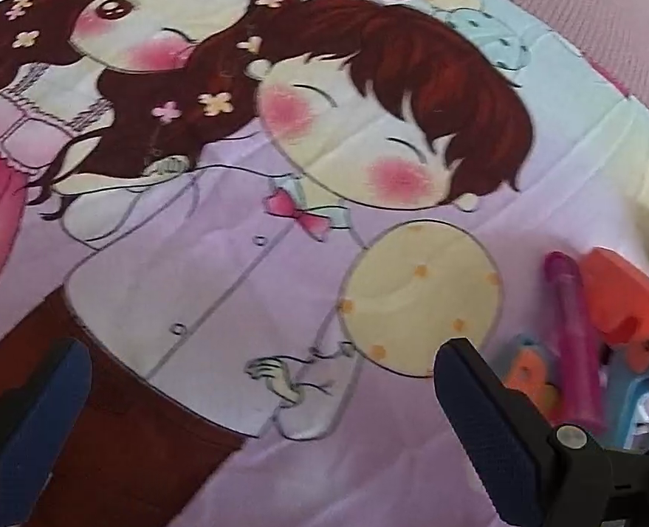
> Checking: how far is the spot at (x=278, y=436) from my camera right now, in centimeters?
The estimated depth of the spot at (x=278, y=436) from the camera is 13.5 cm.
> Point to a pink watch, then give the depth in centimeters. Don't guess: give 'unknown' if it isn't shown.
unknown
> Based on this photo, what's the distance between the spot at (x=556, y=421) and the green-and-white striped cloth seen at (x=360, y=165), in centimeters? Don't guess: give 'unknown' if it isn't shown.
unknown
